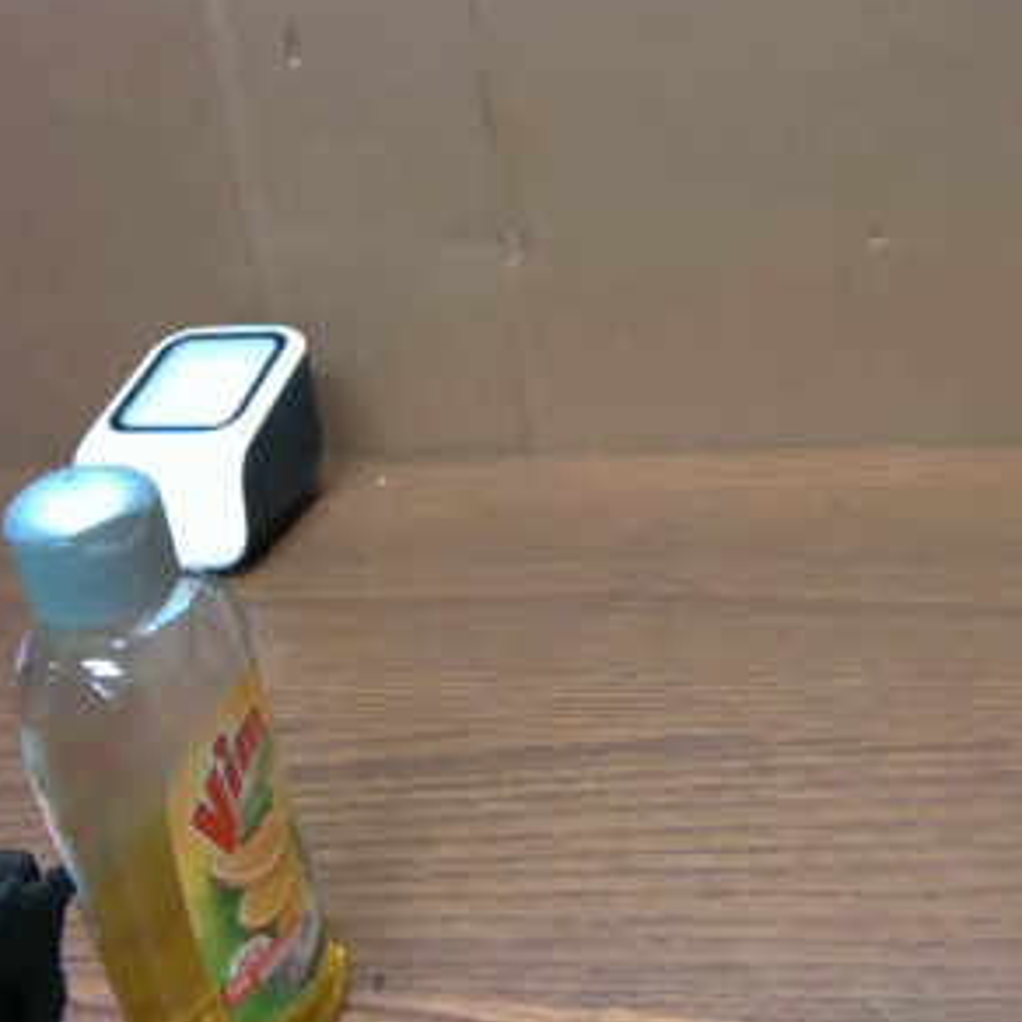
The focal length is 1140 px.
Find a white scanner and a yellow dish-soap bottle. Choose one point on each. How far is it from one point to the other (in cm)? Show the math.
White scanner: pixel (201, 435), depth ≈ 53.6 cm
Yellow dish-soap bottle: pixel (180, 820), depth ≈ 25.3 cm
Offset in the image plane ≈ 14.9 cm
Depth offset = 53.6 - 25.3 = 28.3 cm
Straight-line distance = sqrt(offset in the image plane^2 + depth offset^2) = sqrt(14.9^2 + 28.3^2) = 32.0 cm
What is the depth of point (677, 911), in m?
0.334
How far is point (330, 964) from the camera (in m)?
0.304
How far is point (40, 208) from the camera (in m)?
0.642
